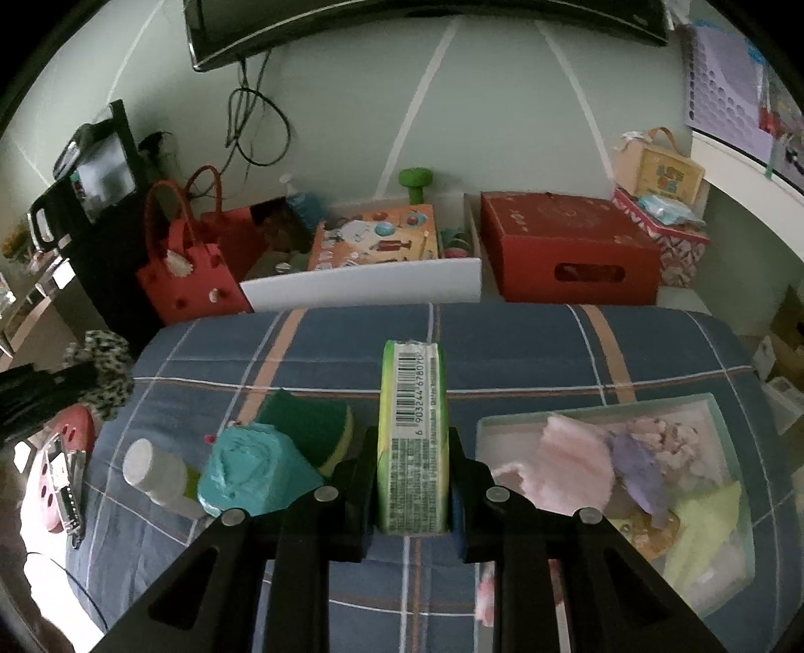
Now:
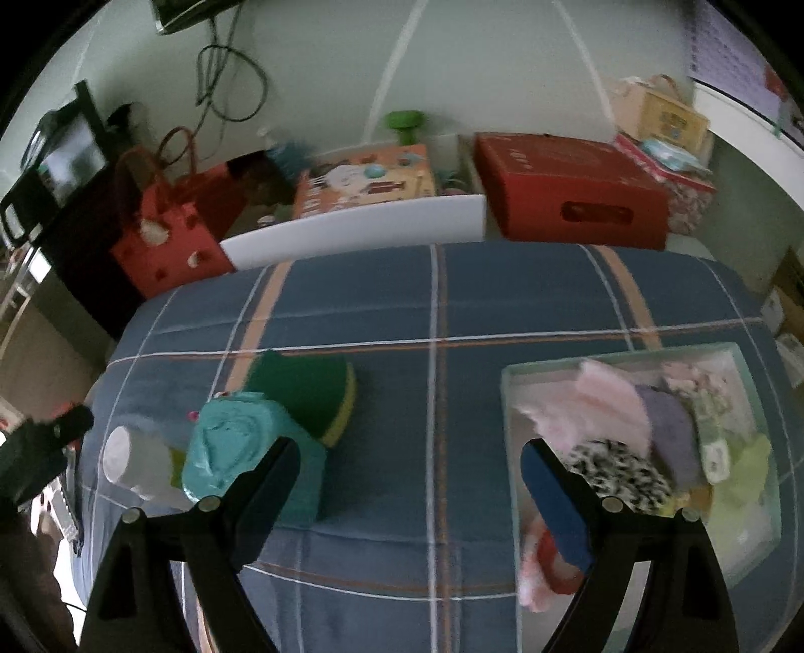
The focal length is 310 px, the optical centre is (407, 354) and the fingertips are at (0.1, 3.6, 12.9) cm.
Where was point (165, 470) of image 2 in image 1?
[181, 480]
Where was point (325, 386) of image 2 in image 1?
[327, 425]
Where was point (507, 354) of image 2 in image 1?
[487, 407]
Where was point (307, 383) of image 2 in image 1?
[312, 421]
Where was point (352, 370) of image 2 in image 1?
[351, 414]
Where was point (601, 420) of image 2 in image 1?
[564, 467]
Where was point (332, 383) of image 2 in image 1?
[334, 423]
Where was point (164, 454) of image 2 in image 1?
[181, 467]
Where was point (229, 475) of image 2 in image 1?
[240, 489]
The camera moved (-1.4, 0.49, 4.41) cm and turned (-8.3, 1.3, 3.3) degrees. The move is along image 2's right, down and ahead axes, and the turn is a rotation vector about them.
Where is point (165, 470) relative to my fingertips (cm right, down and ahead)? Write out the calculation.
In image 1: (181, 480)
Lens distortion: too large to triangulate
Estimated depth ≈ 18.8 cm
Right of the camera ≈ -20.4 cm
Down from the camera ≈ 9.8 cm
Offset = (right, down, depth) − fingertips = (-20.4, 9.8, 18.8) − (0.1, 3.6, 12.9) = (-20.5, 6.2, 5.9) cm
Between the fingers? no
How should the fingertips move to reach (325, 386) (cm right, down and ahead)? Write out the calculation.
In image 1: (327, 425)
Lens distortion: small
Corrected for the turn = (327, 425) rotated by (8.3, -1.3, -3.3) degrees = (324, 384)
Shift in y = 384 − 386 = -2 px, too small to triangulate
Estimated depth ≈ 24.6 cm
Right of the camera ≈ -6.7 cm
Down from the camera ≈ 2.6 cm
Offset = (right, down, depth) − fingertips = (-6.7, 2.6, 24.6) − (0.1, 3.6, 12.9) = (-6.8, -1.0, 11.7) cm
Between the fingers? no
